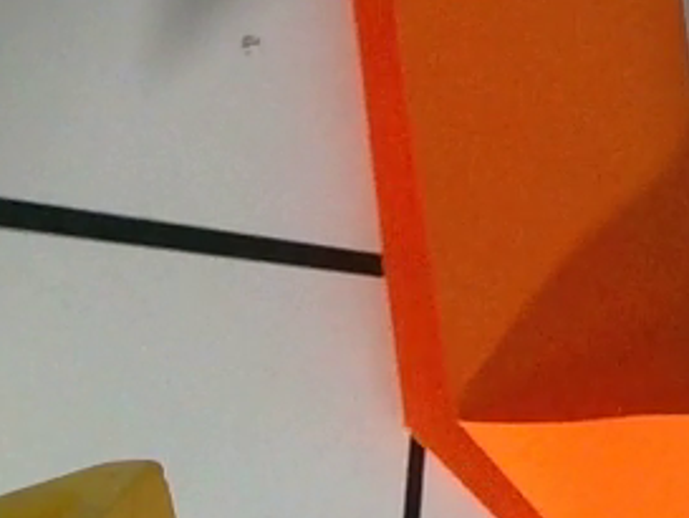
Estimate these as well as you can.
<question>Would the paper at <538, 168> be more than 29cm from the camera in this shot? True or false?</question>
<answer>false</answer>
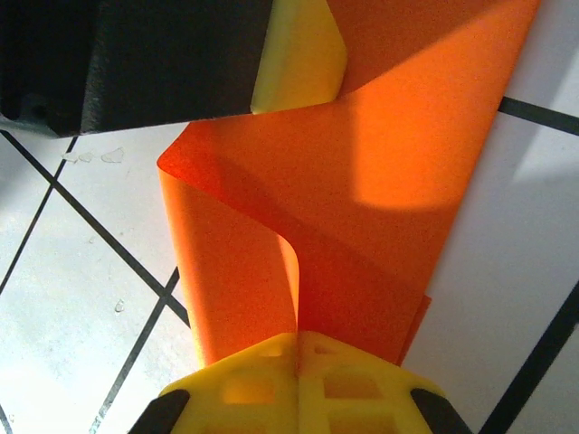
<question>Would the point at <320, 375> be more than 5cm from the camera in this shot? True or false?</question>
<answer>true</answer>
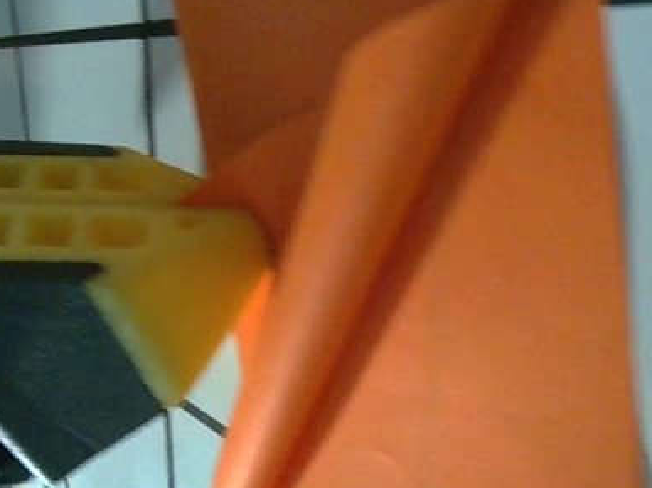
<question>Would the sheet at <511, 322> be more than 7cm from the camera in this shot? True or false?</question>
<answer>true</answer>
